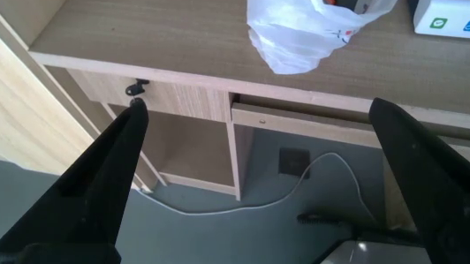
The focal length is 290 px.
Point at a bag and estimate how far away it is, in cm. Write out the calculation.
Pixel: (302, 27)
Opposite edges: (247, 16), (379, 16)
Apparent span = 379 - 247 = 132 px
Physical span ~ 16.6 cm
Distance from the camera = focal length * physical span / apparent span = 290 * 16.6 / 132 = 36.5 cm
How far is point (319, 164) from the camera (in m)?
1.072
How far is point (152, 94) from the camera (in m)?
0.508
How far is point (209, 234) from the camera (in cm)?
97.7
